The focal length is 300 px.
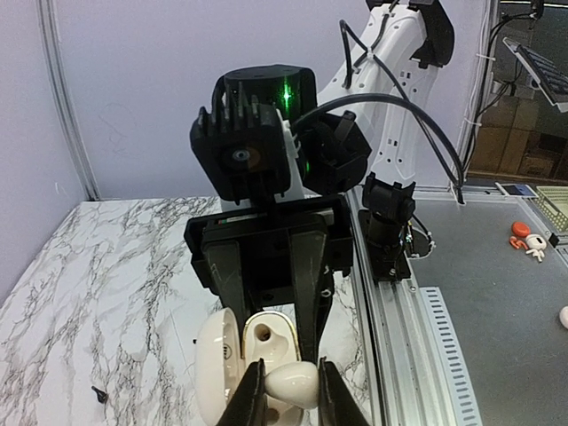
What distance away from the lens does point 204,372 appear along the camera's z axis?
9.8cm

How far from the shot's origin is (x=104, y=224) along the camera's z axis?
0.623m

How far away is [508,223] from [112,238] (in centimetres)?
93.1

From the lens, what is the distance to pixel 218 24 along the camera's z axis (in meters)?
0.518

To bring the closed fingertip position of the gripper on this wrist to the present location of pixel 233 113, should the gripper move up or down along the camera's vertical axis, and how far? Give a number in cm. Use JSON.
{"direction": "up", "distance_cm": 9.3}

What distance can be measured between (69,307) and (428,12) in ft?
2.322

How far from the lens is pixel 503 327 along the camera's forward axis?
0.385m

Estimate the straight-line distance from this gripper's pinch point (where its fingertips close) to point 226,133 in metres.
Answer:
0.089

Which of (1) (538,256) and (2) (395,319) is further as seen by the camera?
(1) (538,256)

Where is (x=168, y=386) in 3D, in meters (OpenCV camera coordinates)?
(-0.162, 0.223, 0.336)

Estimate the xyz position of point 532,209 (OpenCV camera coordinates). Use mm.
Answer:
(681, -28, 647)

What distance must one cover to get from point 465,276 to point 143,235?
0.649m

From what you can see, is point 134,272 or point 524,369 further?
point 134,272

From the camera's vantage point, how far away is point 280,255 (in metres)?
0.171

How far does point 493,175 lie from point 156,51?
295.6 centimetres

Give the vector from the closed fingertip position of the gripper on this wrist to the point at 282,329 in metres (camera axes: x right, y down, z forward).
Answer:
(-0.004, -0.007, 0.025)

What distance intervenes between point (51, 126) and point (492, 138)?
9.814 feet

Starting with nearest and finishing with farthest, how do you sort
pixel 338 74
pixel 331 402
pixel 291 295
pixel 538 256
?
pixel 331 402 < pixel 291 295 < pixel 338 74 < pixel 538 256

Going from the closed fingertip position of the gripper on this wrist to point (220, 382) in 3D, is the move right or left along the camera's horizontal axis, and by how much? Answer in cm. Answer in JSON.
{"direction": "left", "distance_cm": 2.5}

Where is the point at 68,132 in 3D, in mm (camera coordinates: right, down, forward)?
(-596, -233, 636)

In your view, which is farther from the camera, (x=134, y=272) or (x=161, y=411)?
(x=134, y=272)

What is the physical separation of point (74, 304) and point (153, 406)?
0.262 meters

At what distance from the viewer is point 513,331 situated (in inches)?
14.73

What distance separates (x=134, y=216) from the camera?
2.127ft

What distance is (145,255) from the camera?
543 millimetres

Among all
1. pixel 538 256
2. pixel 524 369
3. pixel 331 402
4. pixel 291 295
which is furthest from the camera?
pixel 538 256

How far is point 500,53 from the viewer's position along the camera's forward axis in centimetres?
48.4
